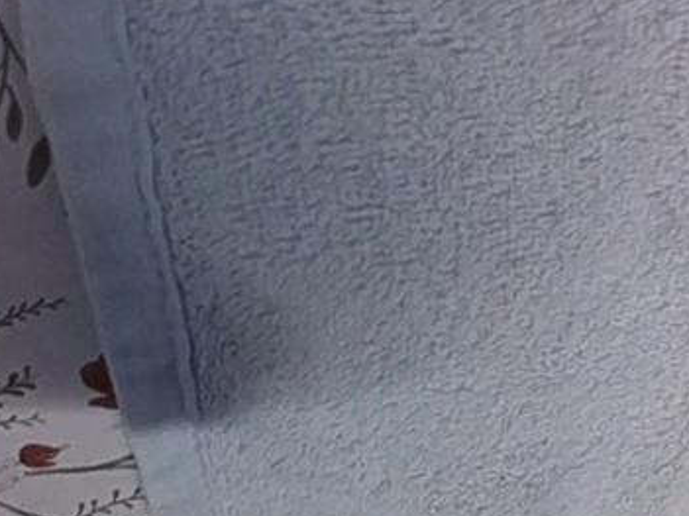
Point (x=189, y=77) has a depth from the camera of 0.092 m.
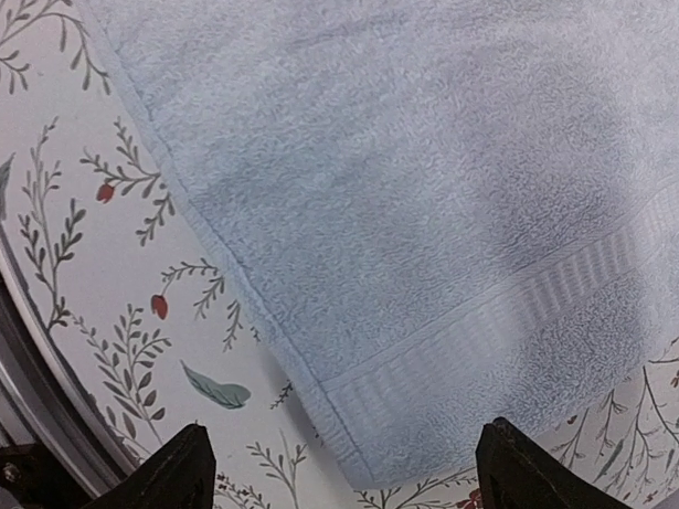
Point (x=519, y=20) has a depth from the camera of 0.099 m.
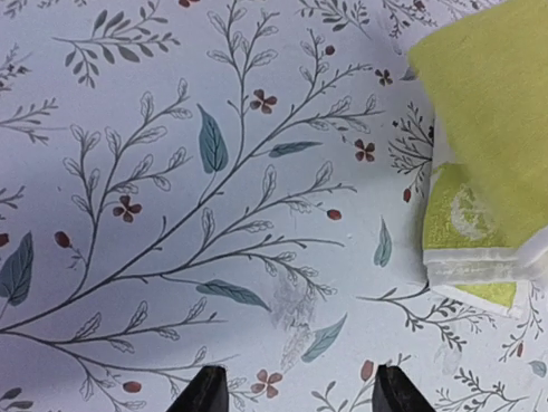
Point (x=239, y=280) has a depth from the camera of 0.173 m.
